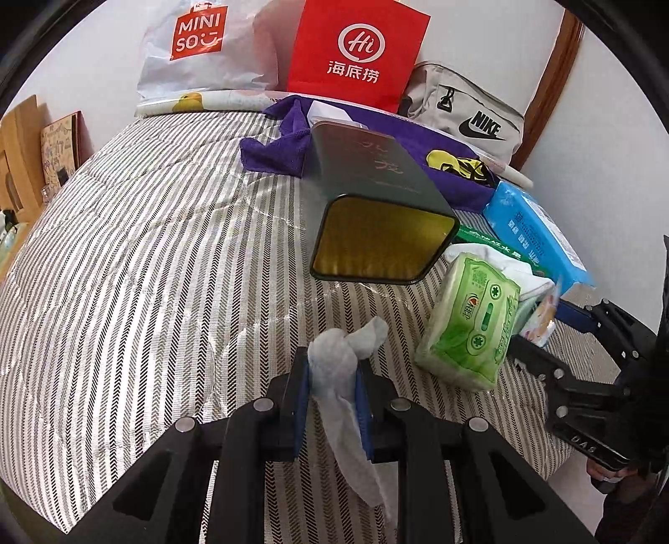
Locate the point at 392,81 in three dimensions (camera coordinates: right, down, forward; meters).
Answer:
(0.119, -0.402, 0.362)

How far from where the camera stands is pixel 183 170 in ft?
0.661

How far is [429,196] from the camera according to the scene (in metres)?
0.131

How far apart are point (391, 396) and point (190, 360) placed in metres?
0.095

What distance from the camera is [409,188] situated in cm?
12.9

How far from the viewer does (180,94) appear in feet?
0.871

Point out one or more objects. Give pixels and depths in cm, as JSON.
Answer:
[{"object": "dark tin", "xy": [376, 209], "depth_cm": 12.0}, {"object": "crumpled white tissue", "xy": [338, 364], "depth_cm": 10.8}, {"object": "green tissue pack", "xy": [470, 324], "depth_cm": 12.9}, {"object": "striped bed", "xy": [146, 250], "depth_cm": 14.0}]

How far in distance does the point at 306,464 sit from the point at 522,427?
15.4cm

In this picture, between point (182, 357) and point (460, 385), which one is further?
point (460, 385)

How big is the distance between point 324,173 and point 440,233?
74mm

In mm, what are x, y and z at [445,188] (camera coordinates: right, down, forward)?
(127, -113, 246)

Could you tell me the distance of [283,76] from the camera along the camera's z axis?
13.65 inches

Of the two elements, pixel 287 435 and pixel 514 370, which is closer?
pixel 287 435

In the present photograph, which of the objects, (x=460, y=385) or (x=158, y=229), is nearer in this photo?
(x=460, y=385)

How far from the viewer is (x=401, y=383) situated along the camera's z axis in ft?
0.431

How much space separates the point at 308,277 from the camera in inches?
6.23

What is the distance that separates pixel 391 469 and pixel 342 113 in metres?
0.372

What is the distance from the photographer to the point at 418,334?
0.153m
